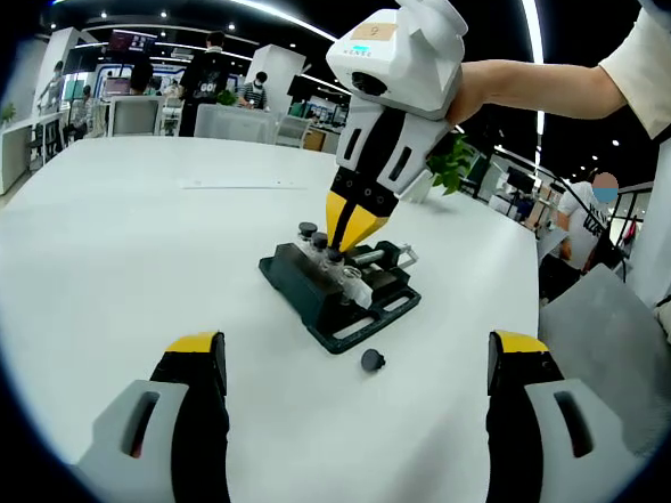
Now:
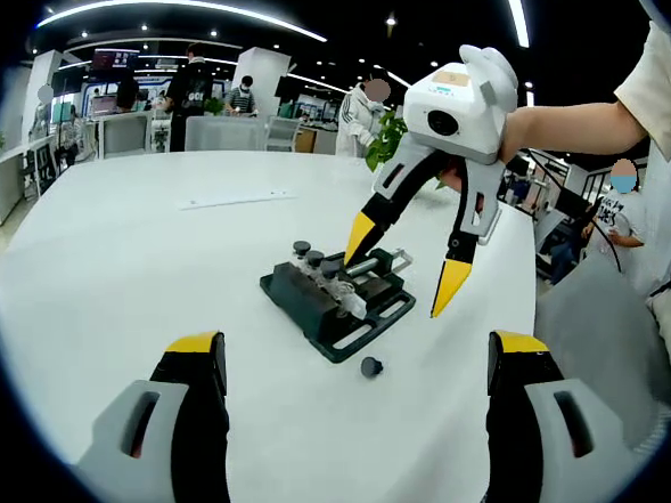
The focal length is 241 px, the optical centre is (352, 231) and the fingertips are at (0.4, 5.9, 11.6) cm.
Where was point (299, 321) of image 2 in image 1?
[297, 306]
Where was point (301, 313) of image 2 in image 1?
[300, 298]
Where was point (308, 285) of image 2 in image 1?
[311, 268]
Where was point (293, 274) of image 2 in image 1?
[296, 255]
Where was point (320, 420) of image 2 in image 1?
[315, 414]
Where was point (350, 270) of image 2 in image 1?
[354, 259]
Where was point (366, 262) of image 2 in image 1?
[371, 253]
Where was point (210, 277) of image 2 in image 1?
[208, 256]
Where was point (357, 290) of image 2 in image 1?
[363, 276]
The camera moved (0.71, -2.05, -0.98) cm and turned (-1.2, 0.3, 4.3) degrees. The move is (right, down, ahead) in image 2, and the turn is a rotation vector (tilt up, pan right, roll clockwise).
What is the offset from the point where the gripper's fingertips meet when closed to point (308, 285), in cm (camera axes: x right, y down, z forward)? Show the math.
In image 1: (311, 268)
Lens distortion: too large to triangulate
Depth ≈ 22.2 cm
Right of the camera ≈ -4.2 cm
Down from the camera ≈ 5.2 cm
From the fingertips = (right, down, depth) - fingertips = (-4.2, 5.2, 22.2) - (0.4, 5.9, 11.6) = (-4.6, -0.7, 10.6) cm
Is that point where the fingertips would close? no
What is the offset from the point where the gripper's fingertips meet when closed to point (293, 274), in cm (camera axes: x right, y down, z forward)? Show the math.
In image 1: (296, 255)
Lens distortion: small
With the camera's turn undone = (296, 255) rotated by (1.2, -0.3, -4.3) degrees = (297, 254)
Disparity in y = 254 - 274 = -20 px
Pixels from centre = 254 - 231 = 23 px
Depth = (focal length · move down - pixels from centre · move ahead) / disparity = (241 · (-2.05) - 23 · (-0.98)) / (-20) = (-494.05 - (-22.54)) / (-20) = -471.51 / (-20) = 23.6 cm
Right of the camera ≈ -6.0 cm
Down from the camera ≈ 4.3 cm
From the fingertips = (right, down, depth) - fingertips = (-6.0, 4.3, 23.6) - (0.4, 5.9, 11.6) = (-6.4, -1.6, 12.0) cm
Is that point where the fingertips would close? no
